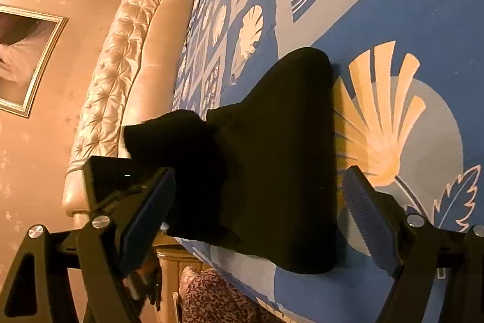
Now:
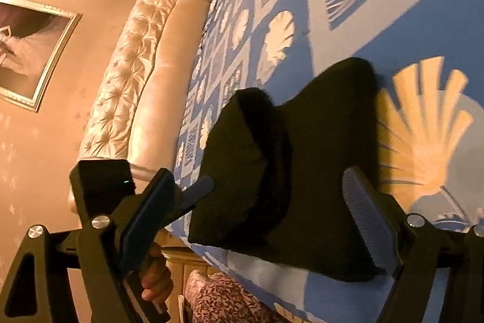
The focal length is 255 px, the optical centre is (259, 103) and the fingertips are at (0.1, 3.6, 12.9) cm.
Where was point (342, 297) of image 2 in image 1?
[305, 288]
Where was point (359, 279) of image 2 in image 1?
[319, 270]
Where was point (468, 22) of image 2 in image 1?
[423, 3]
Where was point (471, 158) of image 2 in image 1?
[425, 147]
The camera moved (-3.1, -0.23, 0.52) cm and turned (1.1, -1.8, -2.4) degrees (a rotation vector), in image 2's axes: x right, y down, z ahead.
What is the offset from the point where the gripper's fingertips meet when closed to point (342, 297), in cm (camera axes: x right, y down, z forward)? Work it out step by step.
In image 1: (305, 288)
Lens distortion: too large to triangulate
Estimated depth ≈ 15.8 cm
Right of the camera ≈ 6.9 cm
Down from the camera ≈ 16.1 cm
From the fingertips = (right, down, depth) - fingertips = (6.9, 16.1, 15.8) - (0.1, 3.6, 12.9) = (6.8, 12.5, 2.9) cm
If I closed now, would that point be between the fingertips? no
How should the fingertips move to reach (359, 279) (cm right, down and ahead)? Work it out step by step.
In image 1: (319, 270)
Lens distortion: too large to triangulate
Estimated depth ≈ 13.9 cm
Right of the camera ≈ 7.1 cm
Down from the camera ≈ 12.5 cm
From the fingertips = (right, down, depth) - fingertips = (7.1, 12.5, 13.9) - (0.1, 3.6, 12.9) = (7.0, 8.9, 1.0) cm
If I closed now, would that point be between the fingertips? no
